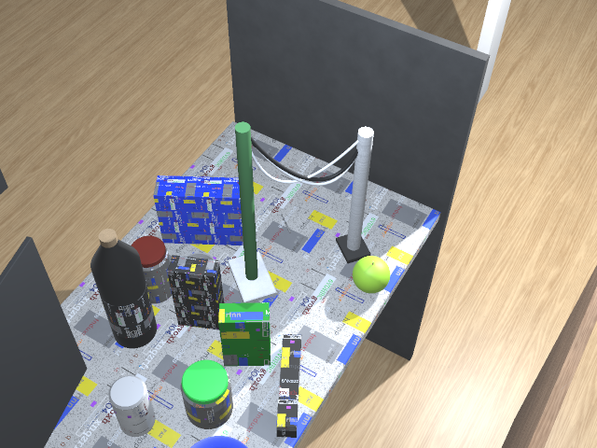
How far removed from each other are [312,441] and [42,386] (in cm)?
114.0

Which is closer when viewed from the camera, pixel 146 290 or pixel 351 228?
pixel 146 290

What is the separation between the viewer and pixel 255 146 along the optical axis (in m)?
1.336

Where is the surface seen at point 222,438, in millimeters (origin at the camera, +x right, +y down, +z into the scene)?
(-139, 390, 1406)

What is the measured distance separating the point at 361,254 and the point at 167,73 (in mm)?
1775

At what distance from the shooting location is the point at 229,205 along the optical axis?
1.597 metres

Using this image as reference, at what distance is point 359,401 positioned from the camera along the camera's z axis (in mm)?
2262

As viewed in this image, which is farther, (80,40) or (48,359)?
(80,40)

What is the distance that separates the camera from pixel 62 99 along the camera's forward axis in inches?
120.47

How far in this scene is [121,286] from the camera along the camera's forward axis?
1371 mm

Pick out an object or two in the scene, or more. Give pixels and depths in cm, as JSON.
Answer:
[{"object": "jar", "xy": [207, 394], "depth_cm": 135.3}, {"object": "bottle", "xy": [123, 291], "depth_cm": 138.5}]

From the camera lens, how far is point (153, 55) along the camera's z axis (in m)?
3.235

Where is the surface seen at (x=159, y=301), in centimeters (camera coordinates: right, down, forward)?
(-28.7, 16.1, 159.7)

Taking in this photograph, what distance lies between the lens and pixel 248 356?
1486 mm

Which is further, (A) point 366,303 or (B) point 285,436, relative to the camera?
(A) point 366,303

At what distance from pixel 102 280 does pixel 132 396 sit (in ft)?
0.686

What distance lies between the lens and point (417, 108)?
1.621 metres

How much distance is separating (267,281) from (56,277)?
1157 mm
